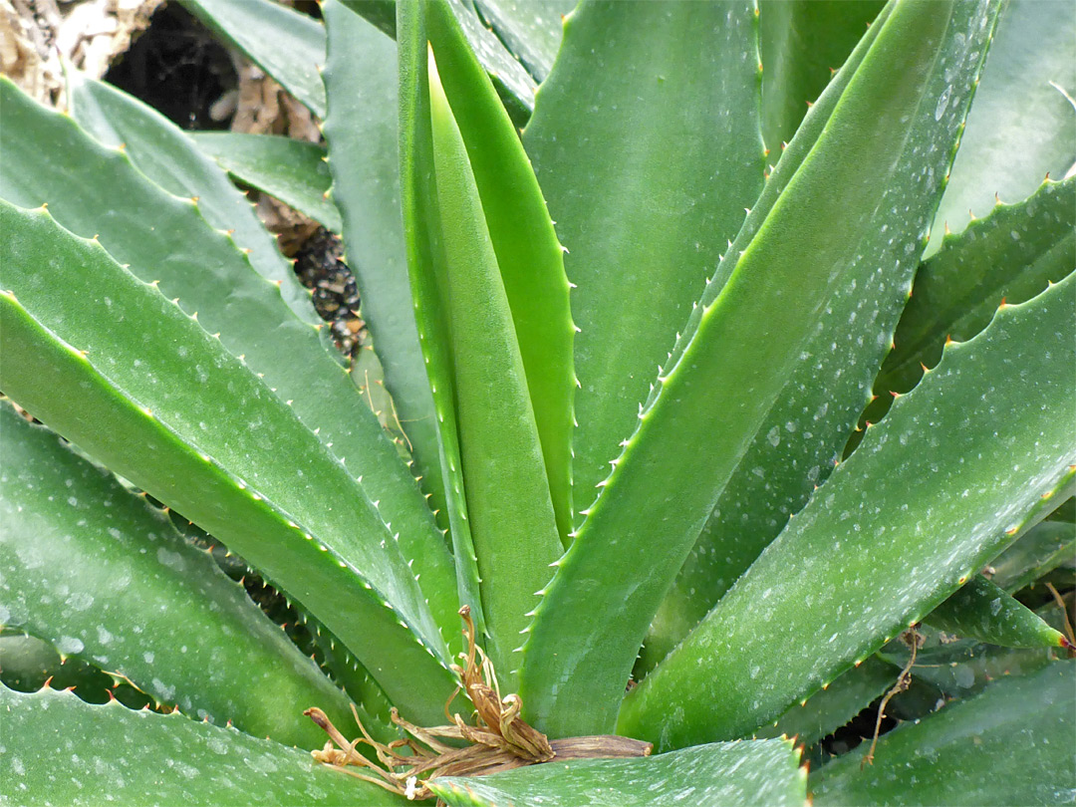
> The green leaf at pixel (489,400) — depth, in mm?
The depth is 598mm.
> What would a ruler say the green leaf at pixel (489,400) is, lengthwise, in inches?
I make the green leaf at pixel (489,400) about 13in.
